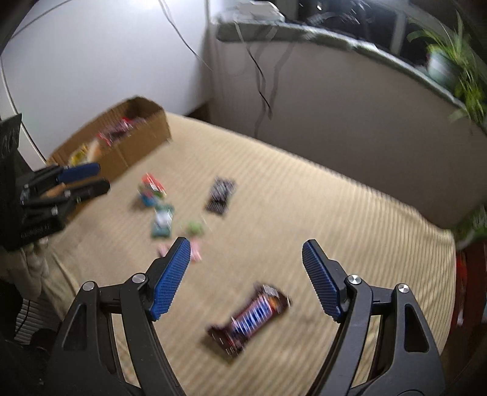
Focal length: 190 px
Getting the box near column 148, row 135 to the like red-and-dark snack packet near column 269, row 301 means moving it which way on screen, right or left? right
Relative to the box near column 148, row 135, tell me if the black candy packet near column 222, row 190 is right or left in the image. right
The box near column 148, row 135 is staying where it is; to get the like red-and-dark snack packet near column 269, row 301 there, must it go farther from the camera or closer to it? farther
